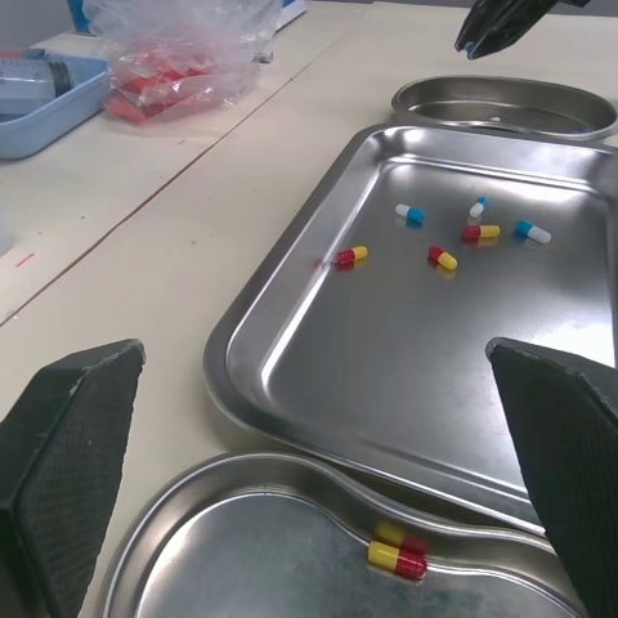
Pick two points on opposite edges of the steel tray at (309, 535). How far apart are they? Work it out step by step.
Physical size ≈ 13.5 cm
Edges: (128, 535), (531, 535)
Size in pixels = 531 − 128 = 403 px
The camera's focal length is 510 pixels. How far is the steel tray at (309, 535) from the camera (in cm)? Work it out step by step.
Depth = focal length × physical size / size in pixels = 510 × 13.5 / 403 = 17.1 cm
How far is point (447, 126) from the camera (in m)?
0.386
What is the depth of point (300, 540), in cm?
18.6
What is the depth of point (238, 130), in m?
0.449
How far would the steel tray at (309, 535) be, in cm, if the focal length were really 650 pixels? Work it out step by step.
Depth = focal length × physical size / size in pixels = 650 × 13.5 / 403 = 21.8 cm
